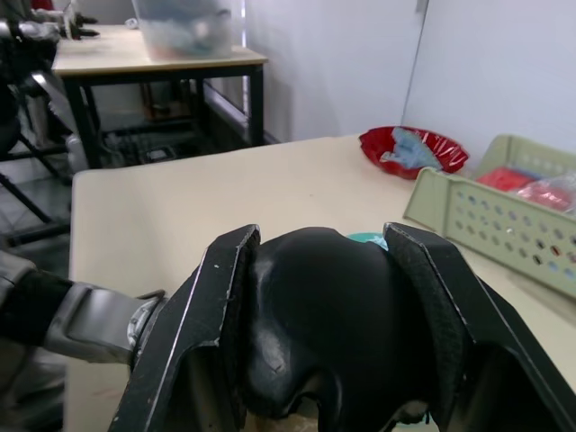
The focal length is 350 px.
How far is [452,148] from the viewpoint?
78.0cm

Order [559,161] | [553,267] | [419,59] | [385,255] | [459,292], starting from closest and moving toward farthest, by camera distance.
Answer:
1. [459,292]
2. [385,255]
3. [553,267]
4. [559,161]
5. [419,59]

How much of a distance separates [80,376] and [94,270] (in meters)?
0.17

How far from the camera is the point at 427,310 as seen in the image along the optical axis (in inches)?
2.75

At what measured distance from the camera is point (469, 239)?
516 mm

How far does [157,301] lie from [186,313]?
0.940ft

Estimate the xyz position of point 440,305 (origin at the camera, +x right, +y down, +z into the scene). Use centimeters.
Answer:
(2.7, 1.7, 6.5)

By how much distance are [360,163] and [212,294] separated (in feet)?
2.46

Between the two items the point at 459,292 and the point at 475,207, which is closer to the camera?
the point at 459,292

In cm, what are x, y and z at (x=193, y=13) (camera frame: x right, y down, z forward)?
(-35.7, -73.7, 128.6)

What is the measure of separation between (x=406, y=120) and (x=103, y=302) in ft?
3.02

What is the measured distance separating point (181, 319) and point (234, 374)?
14 mm

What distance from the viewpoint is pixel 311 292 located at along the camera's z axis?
7.1 cm

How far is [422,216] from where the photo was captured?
0.57 meters

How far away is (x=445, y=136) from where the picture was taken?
81.0 cm

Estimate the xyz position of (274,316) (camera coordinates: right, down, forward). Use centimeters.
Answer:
(-0.3, 1.9, 6.7)

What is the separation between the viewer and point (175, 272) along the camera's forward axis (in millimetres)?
497

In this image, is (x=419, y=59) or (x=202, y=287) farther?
(x=419, y=59)

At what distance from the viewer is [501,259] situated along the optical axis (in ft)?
1.60

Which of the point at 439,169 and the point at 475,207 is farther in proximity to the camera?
the point at 439,169

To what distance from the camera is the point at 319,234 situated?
0.283ft

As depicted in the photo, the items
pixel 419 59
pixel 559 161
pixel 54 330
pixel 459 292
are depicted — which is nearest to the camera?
pixel 459 292

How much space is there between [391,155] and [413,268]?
734mm
